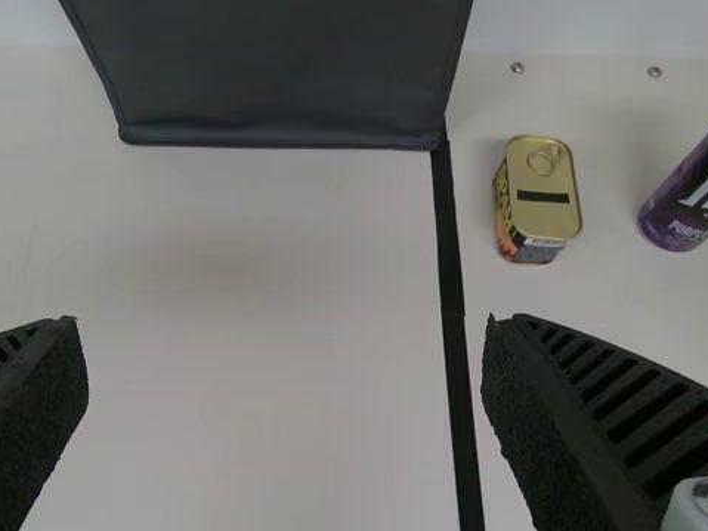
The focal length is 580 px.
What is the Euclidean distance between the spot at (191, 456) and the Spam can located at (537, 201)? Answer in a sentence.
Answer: The real-world distance between the spot at (191, 456) and the Spam can located at (537, 201) is approximately 33.3 cm.
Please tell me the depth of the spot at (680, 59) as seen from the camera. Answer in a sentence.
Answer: The camera sees the spot at (680, 59) at a depth of 63.5 cm.
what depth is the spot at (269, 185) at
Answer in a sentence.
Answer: The z-distance from the camera to the spot at (269, 185) is 52.7 cm.
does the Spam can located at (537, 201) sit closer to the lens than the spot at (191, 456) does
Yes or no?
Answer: No
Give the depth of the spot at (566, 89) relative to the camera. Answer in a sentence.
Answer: The spot at (566, 89) sits 60.4 cm from the camera.
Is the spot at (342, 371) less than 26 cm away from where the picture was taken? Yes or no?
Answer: No
